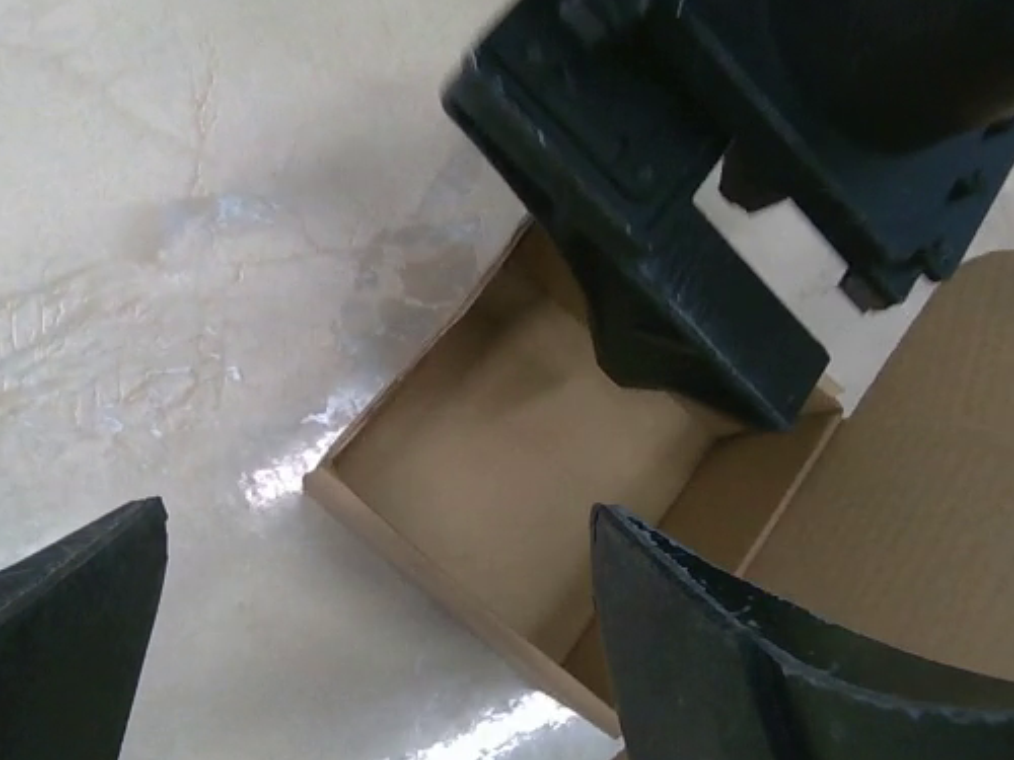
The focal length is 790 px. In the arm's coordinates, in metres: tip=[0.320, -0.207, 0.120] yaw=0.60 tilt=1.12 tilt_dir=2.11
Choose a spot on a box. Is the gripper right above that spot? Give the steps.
Box: at (538, 444)
Going straight down, the gripper lands at: (344, 557)
Gap right in the image: about 0.065 m
Gap up in the image: about 0.038 m
Image right, in the arm's axes = (cos(yaw), sin(yaw)) = (cos(0.60), sin(0.60)) = (0.825, 0.565)
Image up, in the arm's axes = (-sin(yaw), cos(yaw)) = (-0.565, 0.825)
Move = gap right * image right + gap up * image up = 0.065 * (0.825, 0.565) + 0.038 * (-0.565, 0.825) = (0.032, 0.068) m
New position = tip + move = (0.320, -0.207) + (0.032, 0.068) = (0.352, -0.139) m
Distance to move = sqrt(0.032^2 + 0.068^2) = 0.075 m
Lined up (within 0.02 m)? 0.075 >= 0.02, so no
